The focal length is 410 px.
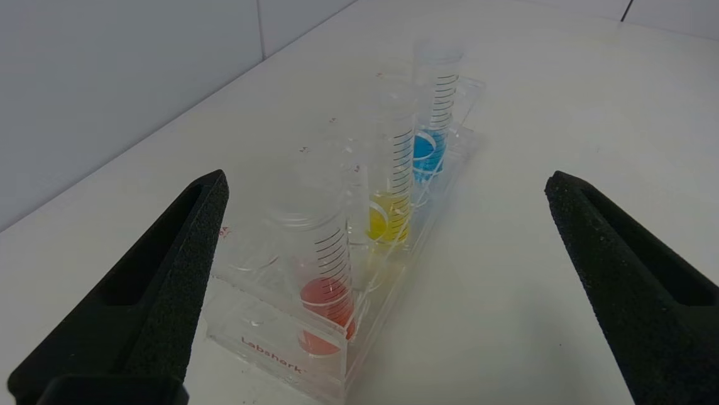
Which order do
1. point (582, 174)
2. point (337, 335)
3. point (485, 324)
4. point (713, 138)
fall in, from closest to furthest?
point (337, 335)
point (485, 324)
point (582, 174)
point (713, 138)

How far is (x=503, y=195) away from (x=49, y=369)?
0.32 metres

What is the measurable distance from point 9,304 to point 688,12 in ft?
2.77

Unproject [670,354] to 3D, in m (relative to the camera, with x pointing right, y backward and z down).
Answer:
(0.055, -0.072, 0.027)

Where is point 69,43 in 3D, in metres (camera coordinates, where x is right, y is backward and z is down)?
(-0.202, -0.274, -0.110)

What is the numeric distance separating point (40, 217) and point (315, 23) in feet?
1.33

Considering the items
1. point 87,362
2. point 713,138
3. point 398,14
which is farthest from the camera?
point 398,14

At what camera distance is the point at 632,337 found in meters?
0.08

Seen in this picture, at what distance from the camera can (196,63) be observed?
15.20 inches

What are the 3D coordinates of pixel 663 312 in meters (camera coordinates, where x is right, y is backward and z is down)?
(0.055, -0.073, 0.020)

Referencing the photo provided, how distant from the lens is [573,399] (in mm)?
222

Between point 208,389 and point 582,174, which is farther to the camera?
point 582,174

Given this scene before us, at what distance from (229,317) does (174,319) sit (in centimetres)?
14.1

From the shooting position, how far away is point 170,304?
0.262ft

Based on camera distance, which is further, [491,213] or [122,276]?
[491,213]

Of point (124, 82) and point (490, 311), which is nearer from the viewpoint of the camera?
point (490, 311)

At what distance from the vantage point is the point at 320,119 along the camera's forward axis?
1.305 feet

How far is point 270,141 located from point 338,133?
64mm

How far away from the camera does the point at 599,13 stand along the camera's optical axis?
0.64 metres

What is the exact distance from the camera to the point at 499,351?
0.787 feet

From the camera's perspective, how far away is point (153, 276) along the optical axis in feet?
0.27

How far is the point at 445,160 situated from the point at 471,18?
1.177 feet

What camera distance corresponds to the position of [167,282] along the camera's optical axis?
0.08 meters
